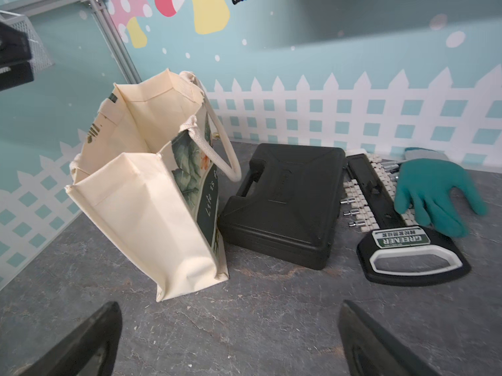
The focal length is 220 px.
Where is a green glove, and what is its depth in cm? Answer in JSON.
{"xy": [428, 177], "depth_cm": 39.2}
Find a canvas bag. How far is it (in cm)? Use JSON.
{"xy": [144, 189], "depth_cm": 27.6}
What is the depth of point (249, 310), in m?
0.35
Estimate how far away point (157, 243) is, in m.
0.32
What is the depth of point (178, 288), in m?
0.39
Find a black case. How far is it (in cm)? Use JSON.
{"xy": [280, 222], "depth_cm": 36.5}
